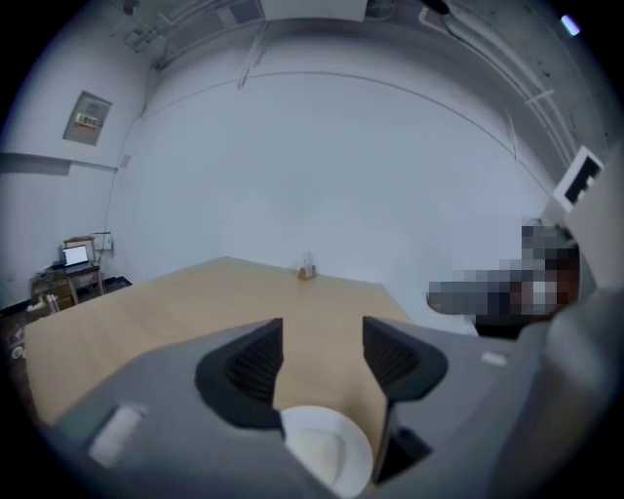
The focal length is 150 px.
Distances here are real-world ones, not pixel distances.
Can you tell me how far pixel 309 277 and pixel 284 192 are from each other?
18.98 inches

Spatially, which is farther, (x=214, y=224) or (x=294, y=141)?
(x=214, y=224)

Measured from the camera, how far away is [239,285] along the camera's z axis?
540mm

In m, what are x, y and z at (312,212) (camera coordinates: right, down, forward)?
(-0.016, -0.194, 0.785)

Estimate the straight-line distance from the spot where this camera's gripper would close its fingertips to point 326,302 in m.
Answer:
0.45

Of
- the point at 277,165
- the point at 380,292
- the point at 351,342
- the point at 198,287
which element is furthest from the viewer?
the point at 277,165

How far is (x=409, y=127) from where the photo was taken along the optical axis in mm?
661

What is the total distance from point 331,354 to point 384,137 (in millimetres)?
1038

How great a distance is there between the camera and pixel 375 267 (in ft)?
2.62

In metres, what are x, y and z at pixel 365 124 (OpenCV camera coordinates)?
(0.290, -0.728, 0.685)

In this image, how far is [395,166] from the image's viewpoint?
712 millimetres

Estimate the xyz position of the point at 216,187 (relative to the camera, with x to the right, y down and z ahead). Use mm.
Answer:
(-625, -388, 795)

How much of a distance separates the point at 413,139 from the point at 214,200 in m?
1.29

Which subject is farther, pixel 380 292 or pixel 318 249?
pixel 318 249

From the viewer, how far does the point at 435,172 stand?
69.4 cm

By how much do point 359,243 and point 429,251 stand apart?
45.1 cm

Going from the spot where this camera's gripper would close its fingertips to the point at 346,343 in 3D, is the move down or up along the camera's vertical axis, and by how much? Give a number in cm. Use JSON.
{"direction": "down", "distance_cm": 19.2}

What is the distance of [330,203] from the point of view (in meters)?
0.77

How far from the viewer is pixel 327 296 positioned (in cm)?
57.8

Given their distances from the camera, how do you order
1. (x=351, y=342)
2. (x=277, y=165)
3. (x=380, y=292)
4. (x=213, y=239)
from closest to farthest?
1. (x=351, y=342)
2. (x=380, y=292)
3. (x=277, y=165)
4. (x=213, y=239)

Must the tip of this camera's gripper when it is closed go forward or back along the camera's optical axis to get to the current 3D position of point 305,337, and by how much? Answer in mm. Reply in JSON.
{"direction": "forward", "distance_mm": 231}

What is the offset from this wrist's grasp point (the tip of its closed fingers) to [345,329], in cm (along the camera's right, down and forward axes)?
(8.0, 18.3, 28.2)

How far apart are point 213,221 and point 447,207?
1.48m

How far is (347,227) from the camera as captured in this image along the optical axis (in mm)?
784

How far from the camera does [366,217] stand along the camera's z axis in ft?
2.52

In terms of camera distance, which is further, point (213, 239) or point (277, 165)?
point (213, 239)

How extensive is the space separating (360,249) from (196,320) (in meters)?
0.77
